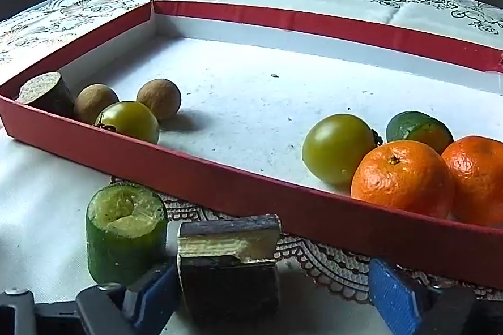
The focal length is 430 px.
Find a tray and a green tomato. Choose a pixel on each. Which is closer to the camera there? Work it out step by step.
Tray: at (256, 73), depth ≈ 30.1 cm
Green tomato: at (337, 142), depth ≈ 19.2 cm
Depths: 19.2 < 30.1
Closer to the camera: green tomato
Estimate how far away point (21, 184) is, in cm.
20.8
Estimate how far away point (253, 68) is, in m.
0.307
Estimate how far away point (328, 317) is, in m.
0.151
